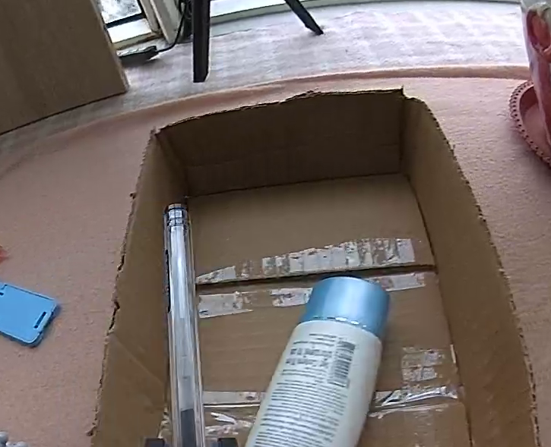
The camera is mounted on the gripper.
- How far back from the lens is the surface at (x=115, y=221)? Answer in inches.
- 13.2in.
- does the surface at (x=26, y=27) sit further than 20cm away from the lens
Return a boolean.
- True
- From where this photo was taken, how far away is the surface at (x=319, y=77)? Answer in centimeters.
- 41.5cm.
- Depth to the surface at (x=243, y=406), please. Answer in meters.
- 0.223m.
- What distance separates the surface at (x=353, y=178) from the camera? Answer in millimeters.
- 317mm.
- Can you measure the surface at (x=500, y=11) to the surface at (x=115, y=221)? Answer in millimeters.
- 521mm.
